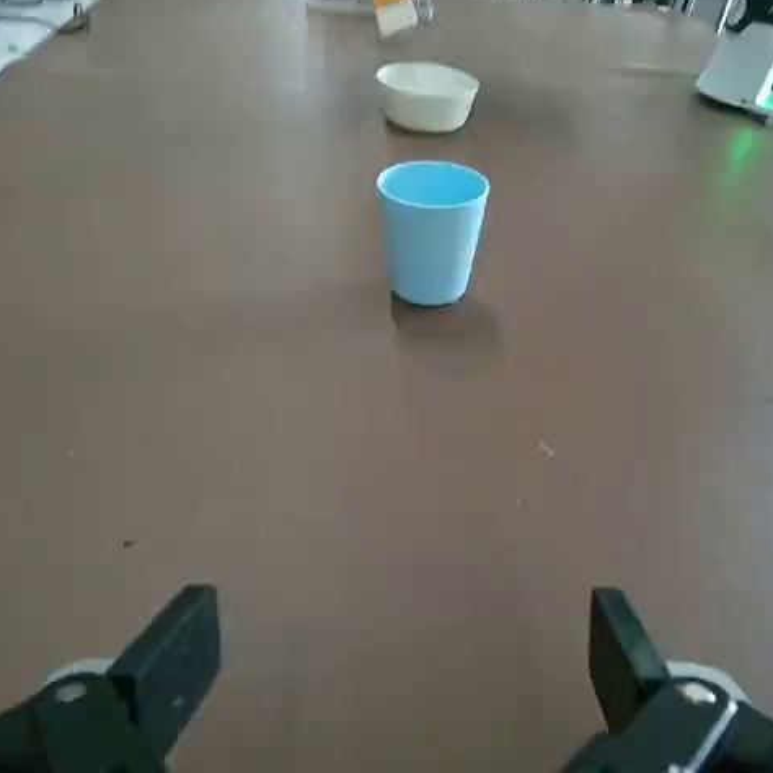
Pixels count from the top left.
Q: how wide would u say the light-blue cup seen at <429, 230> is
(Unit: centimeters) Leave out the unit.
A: 6.3
